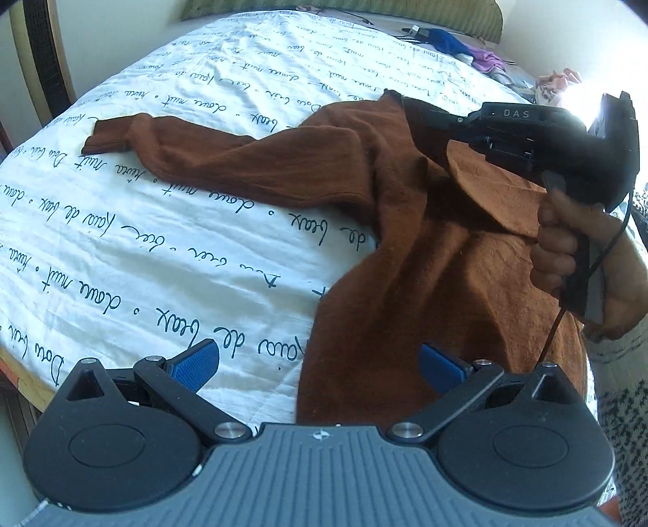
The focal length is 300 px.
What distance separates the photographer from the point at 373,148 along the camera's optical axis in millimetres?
317

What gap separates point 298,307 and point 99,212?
21.4cm

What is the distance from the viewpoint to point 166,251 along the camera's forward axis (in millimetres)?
222

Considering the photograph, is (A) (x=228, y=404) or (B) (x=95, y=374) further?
(A) (x=228, y=404)

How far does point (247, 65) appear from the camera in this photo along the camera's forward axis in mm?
386

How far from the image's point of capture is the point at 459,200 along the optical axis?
0.321 metres

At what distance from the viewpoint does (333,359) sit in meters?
0.206

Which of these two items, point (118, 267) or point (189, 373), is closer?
point (189, 373)

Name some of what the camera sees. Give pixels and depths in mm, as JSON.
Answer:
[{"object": "white quilt", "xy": [161, 259], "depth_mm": 216}, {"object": "cuff", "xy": [107, 135], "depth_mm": 271}, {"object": "rust-brown long-sleeved sweater", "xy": [425, 259], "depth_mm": 265}, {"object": "blue garment", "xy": [443, 39], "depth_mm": 843}]

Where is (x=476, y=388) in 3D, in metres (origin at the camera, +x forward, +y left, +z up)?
(0.076, -0.046, -0.034)

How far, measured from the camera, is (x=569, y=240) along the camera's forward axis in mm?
158

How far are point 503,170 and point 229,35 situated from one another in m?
0.589

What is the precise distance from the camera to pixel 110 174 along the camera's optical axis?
0.836 feet

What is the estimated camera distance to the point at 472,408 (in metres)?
0.069

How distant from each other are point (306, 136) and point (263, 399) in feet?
0.831

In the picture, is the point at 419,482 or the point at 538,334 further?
the point at 538,334

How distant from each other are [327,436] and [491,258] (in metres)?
0.292

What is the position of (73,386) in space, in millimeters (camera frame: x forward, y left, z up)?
(64, 76, -35)
